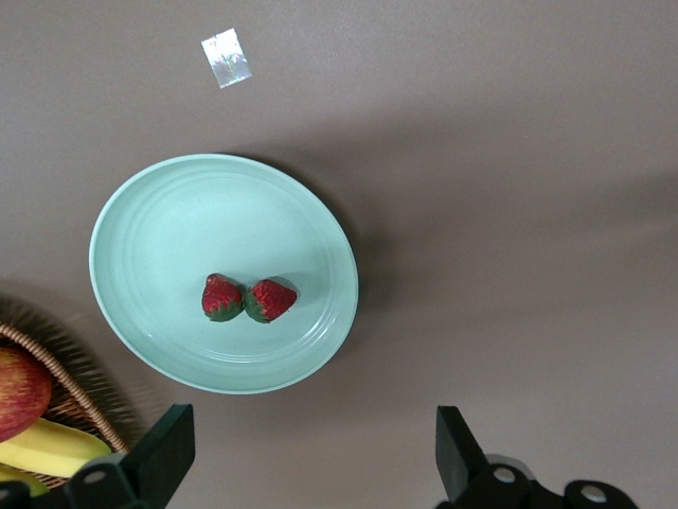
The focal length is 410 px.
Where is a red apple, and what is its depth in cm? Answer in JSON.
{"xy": [16, 388], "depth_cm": 30.9}
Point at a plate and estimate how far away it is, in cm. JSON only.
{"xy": [170, 227], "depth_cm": 30.9}
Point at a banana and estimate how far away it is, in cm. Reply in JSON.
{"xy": [48, 450], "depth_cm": 34.4}
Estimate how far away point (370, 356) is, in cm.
35.9
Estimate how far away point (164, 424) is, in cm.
13.2
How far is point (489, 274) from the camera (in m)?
0.326
